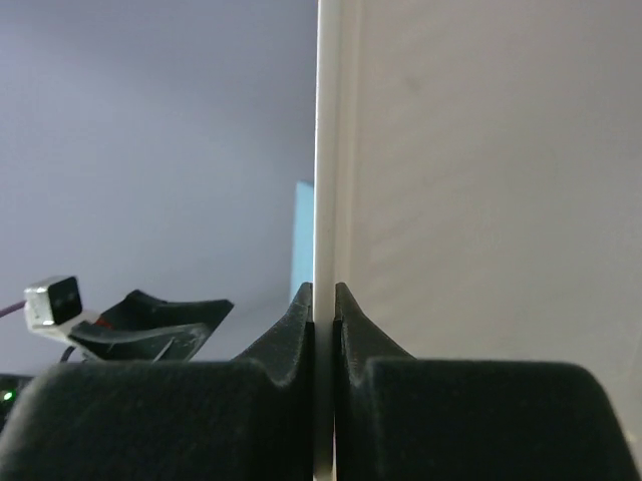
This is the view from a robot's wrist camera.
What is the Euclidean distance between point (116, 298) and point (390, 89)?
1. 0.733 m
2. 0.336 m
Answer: 1. 0.733 m
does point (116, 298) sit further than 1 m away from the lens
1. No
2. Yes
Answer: 1. No
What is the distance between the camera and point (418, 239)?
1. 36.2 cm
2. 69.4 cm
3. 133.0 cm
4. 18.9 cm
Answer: 4. 18.9 cm
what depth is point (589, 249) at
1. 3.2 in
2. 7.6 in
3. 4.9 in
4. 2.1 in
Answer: 2. 7.6 in
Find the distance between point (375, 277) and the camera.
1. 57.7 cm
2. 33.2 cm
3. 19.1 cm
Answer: 3. 19.1 cm
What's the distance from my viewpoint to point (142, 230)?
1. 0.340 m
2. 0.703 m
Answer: 2. 0.703 m
